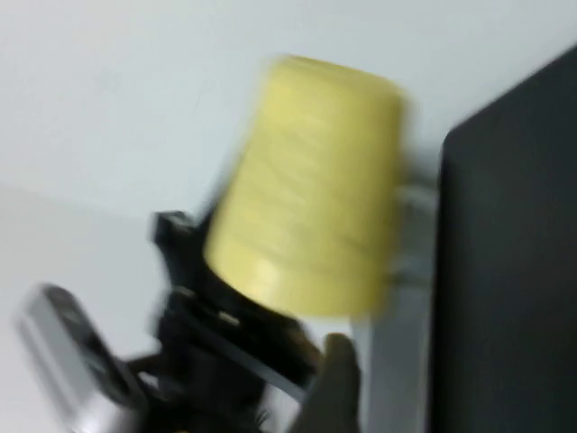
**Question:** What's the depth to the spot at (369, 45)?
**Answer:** 0.606 m from the camera.

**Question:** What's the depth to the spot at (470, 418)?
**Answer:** 0.582 m from the camera.

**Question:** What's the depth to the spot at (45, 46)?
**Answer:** 0.611 m from the camera.

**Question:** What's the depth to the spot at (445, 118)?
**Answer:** 0.715 m from the camera.

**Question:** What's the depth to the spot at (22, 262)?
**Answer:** 0.871 m from the camera.

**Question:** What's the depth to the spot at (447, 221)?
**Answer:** 0.696 m from the camera.

